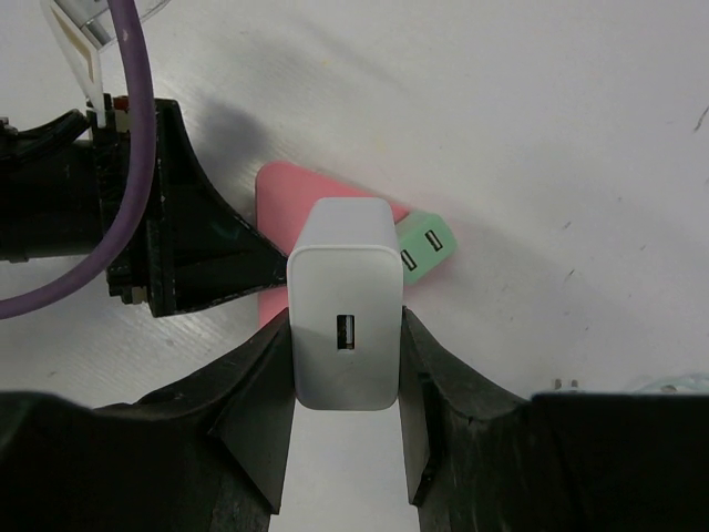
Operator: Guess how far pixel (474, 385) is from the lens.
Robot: 8 cm
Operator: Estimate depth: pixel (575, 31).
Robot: 33 cm
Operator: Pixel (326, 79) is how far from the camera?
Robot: 31 cm
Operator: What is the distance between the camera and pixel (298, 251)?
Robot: 12 cm
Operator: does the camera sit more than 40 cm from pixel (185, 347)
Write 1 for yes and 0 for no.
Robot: 0
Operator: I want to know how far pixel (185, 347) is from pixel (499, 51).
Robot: 31 cm
